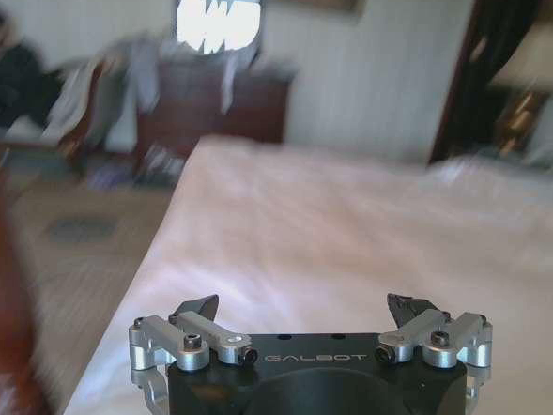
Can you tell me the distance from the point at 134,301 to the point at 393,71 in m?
3.433

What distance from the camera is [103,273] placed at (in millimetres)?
1632

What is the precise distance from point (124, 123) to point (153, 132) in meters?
0.555

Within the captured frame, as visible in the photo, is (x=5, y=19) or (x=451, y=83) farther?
(x=451, y=83)

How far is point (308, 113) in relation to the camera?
11.366 feet

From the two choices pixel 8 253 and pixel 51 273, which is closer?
pixel 8 253

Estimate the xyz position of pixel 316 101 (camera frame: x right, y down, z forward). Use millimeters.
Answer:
(375, -976, 3434)

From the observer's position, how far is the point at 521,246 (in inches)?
34.63

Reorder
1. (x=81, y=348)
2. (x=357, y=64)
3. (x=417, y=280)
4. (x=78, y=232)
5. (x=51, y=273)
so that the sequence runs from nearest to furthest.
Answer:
(x=417, y=280), (x=81, y=348), (x=51, y=273), (x=78, y=232), (x=357, y=64)

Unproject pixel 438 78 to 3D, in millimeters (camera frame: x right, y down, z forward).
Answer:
(1529, -1215, 3459)

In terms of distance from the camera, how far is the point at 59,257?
169.7 cm

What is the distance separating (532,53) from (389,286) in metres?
2.225

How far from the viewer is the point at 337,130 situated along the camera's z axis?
139.98 inches

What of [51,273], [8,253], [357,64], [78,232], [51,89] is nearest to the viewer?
[8,253]

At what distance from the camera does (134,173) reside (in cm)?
281.7

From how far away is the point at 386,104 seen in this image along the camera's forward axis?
3504 mm

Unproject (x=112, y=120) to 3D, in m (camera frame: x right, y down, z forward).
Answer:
(-1.356, -0.718, 3.091)

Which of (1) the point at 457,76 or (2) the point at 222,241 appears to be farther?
(1) the point at 457,76

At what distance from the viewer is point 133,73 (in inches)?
107.46

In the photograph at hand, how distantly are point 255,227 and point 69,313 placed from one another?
3.229 feet

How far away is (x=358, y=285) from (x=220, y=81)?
251.6 cm

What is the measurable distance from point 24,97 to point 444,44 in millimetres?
3429

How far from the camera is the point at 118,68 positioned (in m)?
2.634
